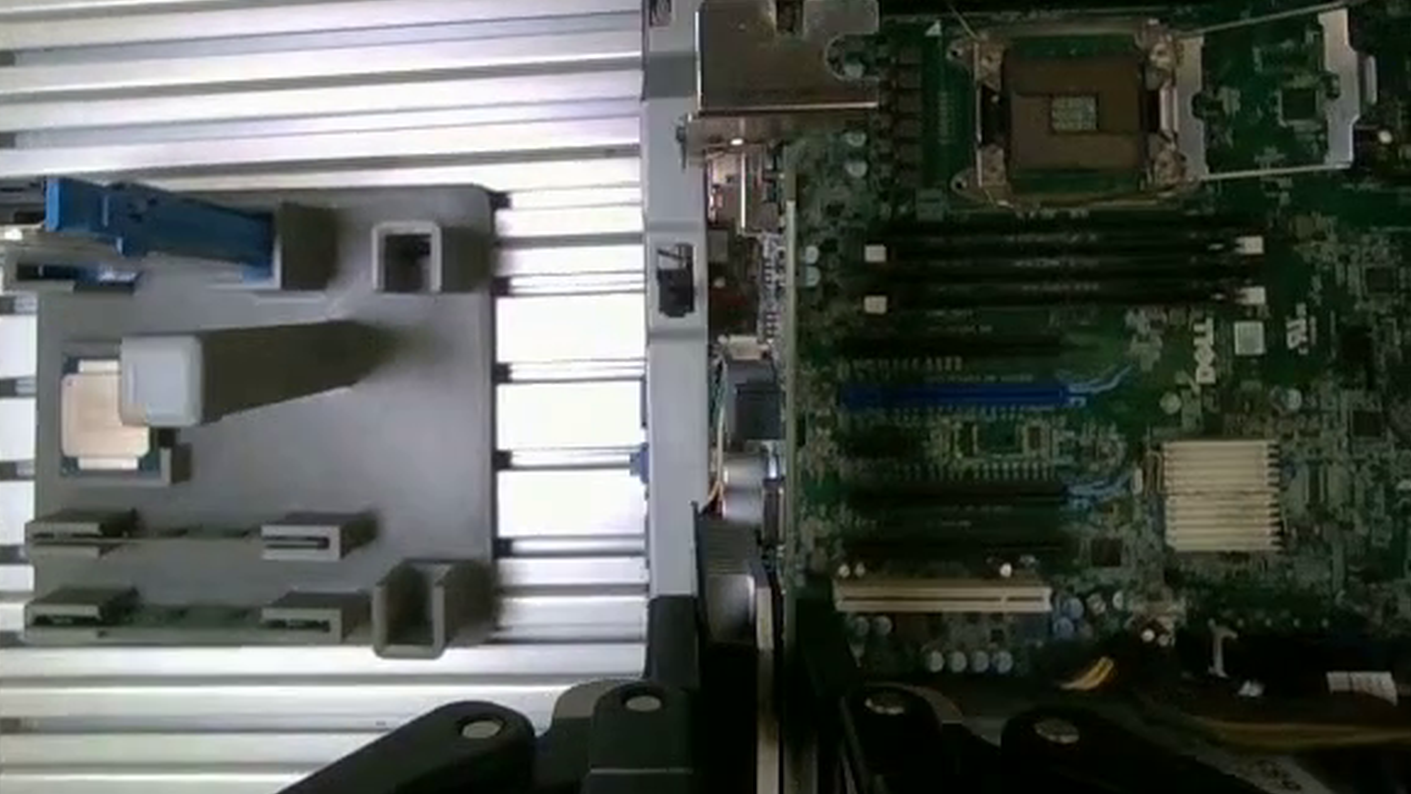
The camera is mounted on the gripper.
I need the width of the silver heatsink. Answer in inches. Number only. 1.7
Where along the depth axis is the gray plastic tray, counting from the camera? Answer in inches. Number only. 17.1
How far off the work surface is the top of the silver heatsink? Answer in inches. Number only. 1.2
